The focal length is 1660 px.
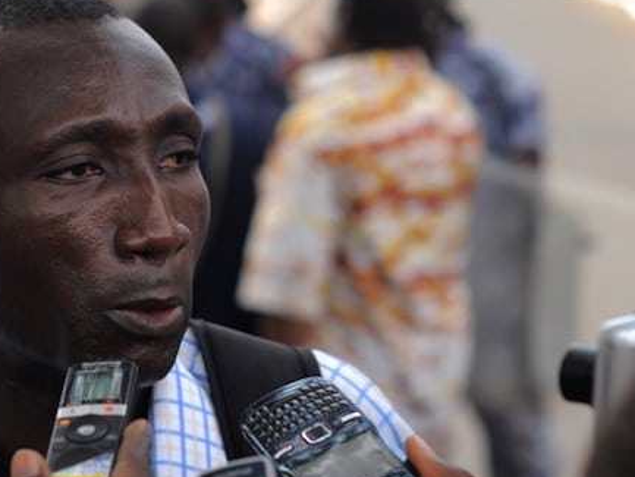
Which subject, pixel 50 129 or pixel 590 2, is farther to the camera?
pixel 590 2

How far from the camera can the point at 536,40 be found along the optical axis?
90.7 ft

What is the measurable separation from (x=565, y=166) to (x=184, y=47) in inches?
393

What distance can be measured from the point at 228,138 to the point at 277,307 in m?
0.56

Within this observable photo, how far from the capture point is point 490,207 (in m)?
5.62

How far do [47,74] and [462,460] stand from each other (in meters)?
5.02

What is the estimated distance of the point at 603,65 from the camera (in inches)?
959

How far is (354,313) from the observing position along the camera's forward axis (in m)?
4.60

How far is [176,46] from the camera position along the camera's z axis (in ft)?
16.4

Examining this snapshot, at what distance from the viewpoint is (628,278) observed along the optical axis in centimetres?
846

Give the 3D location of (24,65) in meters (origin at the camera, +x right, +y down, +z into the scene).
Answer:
(-0.34, -0.20, 1.92)

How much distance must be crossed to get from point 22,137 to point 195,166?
24 centimetres

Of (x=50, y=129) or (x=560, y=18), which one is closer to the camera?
(x=50, y=129)

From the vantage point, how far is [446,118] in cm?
460

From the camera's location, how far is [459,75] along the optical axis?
5.66m

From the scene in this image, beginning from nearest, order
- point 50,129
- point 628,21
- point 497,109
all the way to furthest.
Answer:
point 50,129 < point 497,109 < point 628,21

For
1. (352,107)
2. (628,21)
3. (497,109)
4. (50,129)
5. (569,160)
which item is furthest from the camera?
(628,21)

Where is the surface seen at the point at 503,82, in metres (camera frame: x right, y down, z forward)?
(0.64, -0.53, 5.68)

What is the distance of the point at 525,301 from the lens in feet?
18.9

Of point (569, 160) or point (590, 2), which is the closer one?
point (569, 160)

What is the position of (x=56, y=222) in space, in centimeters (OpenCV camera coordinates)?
(-30, -2, 191)

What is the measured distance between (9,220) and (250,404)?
0.35 metres

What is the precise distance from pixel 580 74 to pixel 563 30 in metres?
7.13
